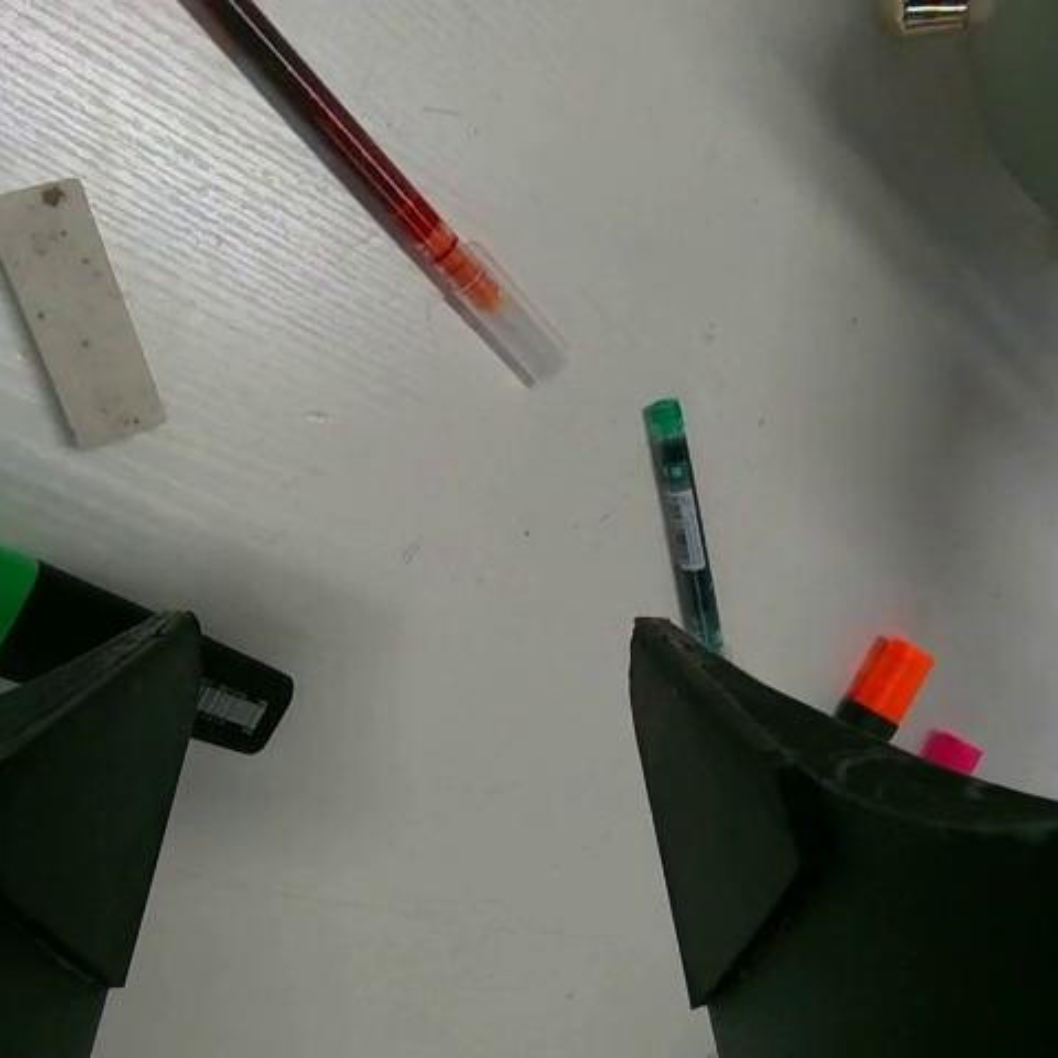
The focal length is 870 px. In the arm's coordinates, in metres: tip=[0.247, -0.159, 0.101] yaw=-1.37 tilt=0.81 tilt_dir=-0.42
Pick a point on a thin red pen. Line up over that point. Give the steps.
Thin red pen: at (466, 274)
Spot straight below the gripper: (245, 526)
Gap right in the image ≈ 0.061 m
Gap up in the image ≈ 0.064 m
Image right, in the arm's axes = (cos(yaw), sin(yaw)) = (cos(-1.37), sin(-1.37)) = (0.199, -0.980)
Image up, in the arm's axes = (-sin(yaw), cos(yaw)) = (0.980, 0.199)
Move = gap right × image right + gap up × image up = 0.061 × (0.199, -0.980) + 0.064 × (0.980, 0.199) = (0.075, -0.047) m
New position = tip + move = (0.247, -0.159) + (0.075, -0.047) = (0.322, -0.206) m
Length of the move = √(0.075² + (-0.047)²) = 0.089 m
Lined up before the move (within 0.02 m)? 0.089 ≥ 0.02, so no
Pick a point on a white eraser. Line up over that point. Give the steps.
White eraser: at (45, 232)
Spot straight below the gripper: (245, 526)
Gap right in the image ≈ -0.042 m
Gap up in the image ≈ 0.071 m
Image right, in the arm's axes = (cos(yaw), sin(yaw)) = (cos(-1.37), sin(-1.37)) = (0.199, -0.980)
Image up, in the arm's axes = (-sin(yaw), cos(yaw)) = (0.980, 0.199)
Move = gap right × image right + gap up × image up = -0.042 × (0.199, -0.980) + 0.071 × (0.980, 0.199) = (0.061, 0.055) m
New position = tip + move = (0.247, -0.159) + (0.061, 0.055) = (0.308, -0.104) m
Length of the move = √(0.061² + 0.055²) = 0.082 m
Lined up before the move (within 0.02 m)? 0.082 ≥ 0.02, so no
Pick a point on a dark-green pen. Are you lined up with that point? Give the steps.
Dark-green pen: at (662, 417)
Spot straight below the gripper: (245, 526)
Gap right in the image ≈ 0.134 m
Gap up in the image ≈ 0.022 m
Image right, in the arm's axes = (cos(yaw), sin(yaw)) = (cos(-1.37), sin(-1.37)) = (0.199, -0.980)
Image up, in the arm's axes = (-sin(yaw), cos(yaw)) = (0.980, 0.199)
Move = gap right × image right + gap up × image up = 0.134 × (0.199, -0.980) + 0.022 × (0.980, 0.199) = (0.048, -0.127) m
New position = tip + move = (0.247, -0.159) + (0.048, -0.127) = (0.295, -0.286) m
Length of the move = √(0.048² + (-0.127)²) = 0.136 m
Lined up (within 0.02 m)? 0.136 ≥ 0.02, so no
